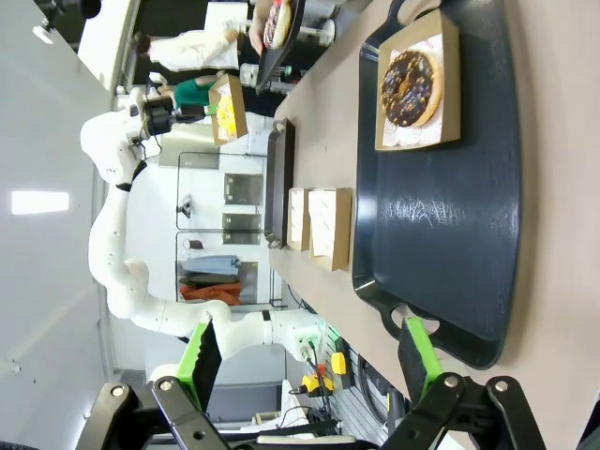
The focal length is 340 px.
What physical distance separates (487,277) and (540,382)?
0.106 m

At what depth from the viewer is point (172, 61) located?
2.072 m

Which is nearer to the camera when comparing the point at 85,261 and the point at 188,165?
the point at 85,261

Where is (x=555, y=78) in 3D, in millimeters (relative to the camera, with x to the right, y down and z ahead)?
(195, -120, 193)

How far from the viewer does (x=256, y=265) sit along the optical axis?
4.272 m

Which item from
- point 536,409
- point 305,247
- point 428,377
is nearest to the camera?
point 428,377

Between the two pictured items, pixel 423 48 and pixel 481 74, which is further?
pixel 423 48

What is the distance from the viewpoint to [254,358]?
4.355m

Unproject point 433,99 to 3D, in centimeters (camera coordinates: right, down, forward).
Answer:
(12.8, -13.2, 30.5)

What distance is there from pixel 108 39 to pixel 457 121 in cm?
443.4

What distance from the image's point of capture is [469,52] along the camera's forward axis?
0.915 ft

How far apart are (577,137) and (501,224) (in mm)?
103

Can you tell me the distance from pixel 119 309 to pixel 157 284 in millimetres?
3488

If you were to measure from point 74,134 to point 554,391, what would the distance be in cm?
366.7

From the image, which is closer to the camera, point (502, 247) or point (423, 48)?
point (502, 247)

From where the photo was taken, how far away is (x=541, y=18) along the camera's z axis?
191 mm

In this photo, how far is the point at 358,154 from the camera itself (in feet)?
1.555

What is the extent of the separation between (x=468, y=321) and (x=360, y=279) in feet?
0.667

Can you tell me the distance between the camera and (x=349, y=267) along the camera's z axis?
56.7cm

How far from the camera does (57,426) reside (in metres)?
2.153

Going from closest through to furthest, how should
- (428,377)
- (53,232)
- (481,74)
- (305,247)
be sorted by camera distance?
(428,377), (481,74), (305,247), (53,232)

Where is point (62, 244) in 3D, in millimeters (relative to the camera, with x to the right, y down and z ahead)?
(-2282, 110, 2643)

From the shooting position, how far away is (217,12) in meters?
2.767
